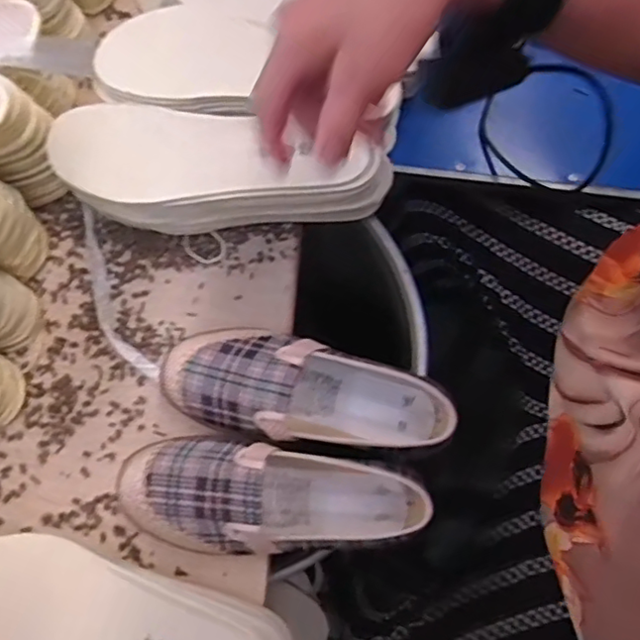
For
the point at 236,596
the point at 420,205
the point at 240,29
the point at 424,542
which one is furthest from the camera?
the point at 424,542

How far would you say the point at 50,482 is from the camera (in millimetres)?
506

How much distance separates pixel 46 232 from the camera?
0.557 m

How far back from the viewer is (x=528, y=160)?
1.943 ft

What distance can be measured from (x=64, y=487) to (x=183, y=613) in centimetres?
15.4

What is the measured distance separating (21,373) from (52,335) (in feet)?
0.135

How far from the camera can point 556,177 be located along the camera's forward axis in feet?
1.962

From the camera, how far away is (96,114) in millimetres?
495

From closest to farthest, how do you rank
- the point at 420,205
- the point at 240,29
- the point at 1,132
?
the point at 1,132 → the point at 240,29 → the point at 420,205

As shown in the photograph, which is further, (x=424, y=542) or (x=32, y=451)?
(x=424, y=542)

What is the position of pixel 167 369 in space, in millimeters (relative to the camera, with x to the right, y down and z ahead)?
(-122, 39, 487)

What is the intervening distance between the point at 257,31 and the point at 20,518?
455 millimetres

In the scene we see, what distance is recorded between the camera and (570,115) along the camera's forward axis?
0.556 m

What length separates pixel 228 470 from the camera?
440 millimetres

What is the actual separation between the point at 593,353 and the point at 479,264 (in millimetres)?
317

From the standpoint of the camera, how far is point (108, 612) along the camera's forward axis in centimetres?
43.0

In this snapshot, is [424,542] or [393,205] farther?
[424,542]

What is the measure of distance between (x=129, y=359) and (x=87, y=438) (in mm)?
75

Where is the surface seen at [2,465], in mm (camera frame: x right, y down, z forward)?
(-268, 123, 511)

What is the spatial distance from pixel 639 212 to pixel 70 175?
52.2 cm

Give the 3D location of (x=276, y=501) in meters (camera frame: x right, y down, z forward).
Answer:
(-0.035, 0.147, 0.489)

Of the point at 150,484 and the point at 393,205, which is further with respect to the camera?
the point at 393,205

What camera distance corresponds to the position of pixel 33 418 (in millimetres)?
518
